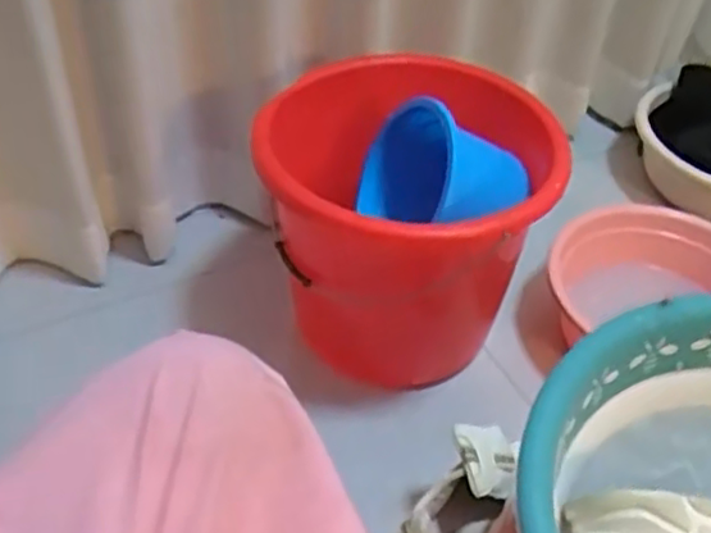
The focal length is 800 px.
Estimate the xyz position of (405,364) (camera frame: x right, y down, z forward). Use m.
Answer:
(0.058, 0.114, 0.934)

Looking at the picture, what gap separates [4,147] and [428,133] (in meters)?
0.505

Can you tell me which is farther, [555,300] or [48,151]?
[555,300]

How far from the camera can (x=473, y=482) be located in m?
0.768

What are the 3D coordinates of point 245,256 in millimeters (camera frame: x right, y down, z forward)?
(-156, -14, 1148)

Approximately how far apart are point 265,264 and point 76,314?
0.850ft

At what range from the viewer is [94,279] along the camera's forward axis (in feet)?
3.510

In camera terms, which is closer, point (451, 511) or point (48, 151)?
point (451, 511)

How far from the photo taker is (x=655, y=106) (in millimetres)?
1364

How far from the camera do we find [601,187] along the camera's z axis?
1.390 m

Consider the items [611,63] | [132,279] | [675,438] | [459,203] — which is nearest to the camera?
[675,438]

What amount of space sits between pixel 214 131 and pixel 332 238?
13.10 inches

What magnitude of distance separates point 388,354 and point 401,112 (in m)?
0.287

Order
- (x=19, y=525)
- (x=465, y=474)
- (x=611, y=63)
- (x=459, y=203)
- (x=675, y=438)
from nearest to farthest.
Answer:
(x=19, y=525) → (x=675, y=438) → (x=465, y=474) → (x=459, y=203) → (x=611, y=63)

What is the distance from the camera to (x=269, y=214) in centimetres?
116.1

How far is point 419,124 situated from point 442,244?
0.751 ft

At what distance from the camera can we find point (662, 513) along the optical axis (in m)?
0.497

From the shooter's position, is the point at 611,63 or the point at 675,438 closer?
the point at 675,438

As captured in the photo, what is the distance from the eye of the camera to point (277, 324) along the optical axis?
980 mm

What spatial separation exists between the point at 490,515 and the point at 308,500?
0.387 meters

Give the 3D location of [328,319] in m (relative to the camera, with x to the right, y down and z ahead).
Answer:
(-0.030, 0.060, 0.912)

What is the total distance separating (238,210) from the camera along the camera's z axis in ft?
3.853

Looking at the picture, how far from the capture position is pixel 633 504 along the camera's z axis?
19.73 inches
